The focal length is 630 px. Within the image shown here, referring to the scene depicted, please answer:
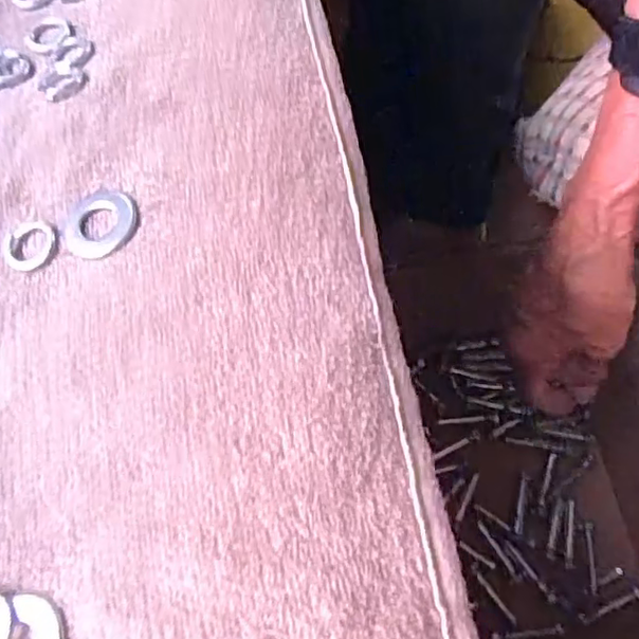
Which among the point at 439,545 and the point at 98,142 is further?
the point at 98,142

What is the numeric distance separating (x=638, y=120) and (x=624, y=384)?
242 millimetres

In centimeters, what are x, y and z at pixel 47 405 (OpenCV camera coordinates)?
(-5.2, 1.7, 12.1)

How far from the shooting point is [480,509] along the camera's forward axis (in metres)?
0.54

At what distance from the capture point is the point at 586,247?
315 mm

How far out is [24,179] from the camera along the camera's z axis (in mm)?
147

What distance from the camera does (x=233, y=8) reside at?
0.532ft

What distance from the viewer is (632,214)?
30.1 cm

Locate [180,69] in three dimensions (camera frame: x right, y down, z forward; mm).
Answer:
(-34, -61, 152)

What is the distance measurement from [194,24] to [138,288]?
0.07 meters

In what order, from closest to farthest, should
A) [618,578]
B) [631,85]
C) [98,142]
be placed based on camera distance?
[98,142]
[631,85]
[618,578]

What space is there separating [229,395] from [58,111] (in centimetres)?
8.5

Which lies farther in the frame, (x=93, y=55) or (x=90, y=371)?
(x=93, y=55)

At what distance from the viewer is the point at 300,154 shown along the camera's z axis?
0.485 ft

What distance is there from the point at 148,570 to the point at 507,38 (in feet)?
1.41

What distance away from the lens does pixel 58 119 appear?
0.15m

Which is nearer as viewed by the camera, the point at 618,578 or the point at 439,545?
the point at 439,545

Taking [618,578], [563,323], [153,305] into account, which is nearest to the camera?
[153,305]

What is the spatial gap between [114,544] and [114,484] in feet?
0.03

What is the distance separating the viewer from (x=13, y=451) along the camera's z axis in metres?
0.12

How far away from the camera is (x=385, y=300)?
0.474 ft

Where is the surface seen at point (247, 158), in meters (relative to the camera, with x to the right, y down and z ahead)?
(-0.016, -0.036, 0.142)

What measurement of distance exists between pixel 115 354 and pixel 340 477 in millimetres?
49
